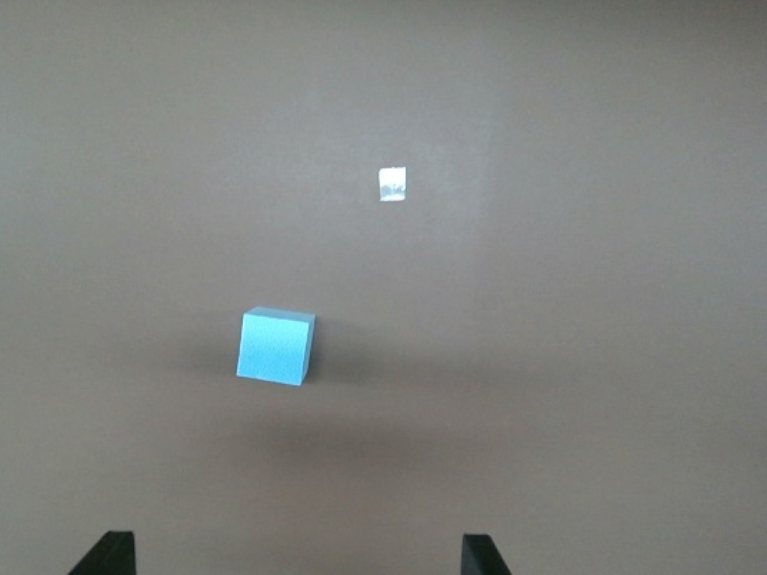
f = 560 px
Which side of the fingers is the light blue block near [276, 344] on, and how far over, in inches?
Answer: 1.7 inches to the left
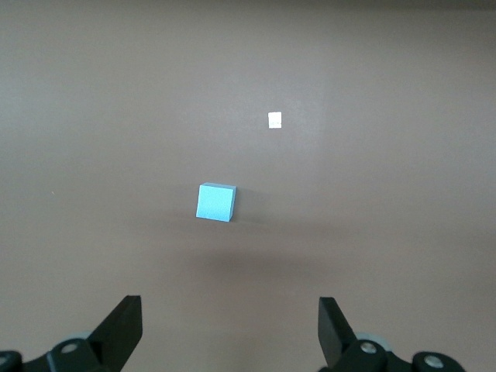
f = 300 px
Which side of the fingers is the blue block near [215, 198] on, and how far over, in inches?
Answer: 2.0 inches to the left
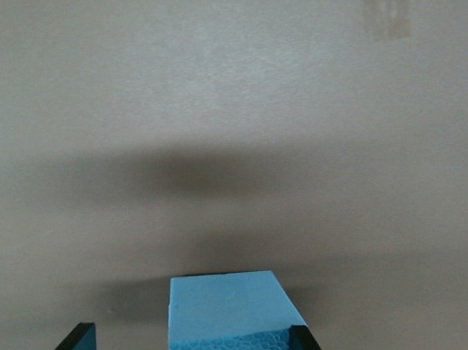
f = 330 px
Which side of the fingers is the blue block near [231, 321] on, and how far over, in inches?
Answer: 0.7 inches to the right
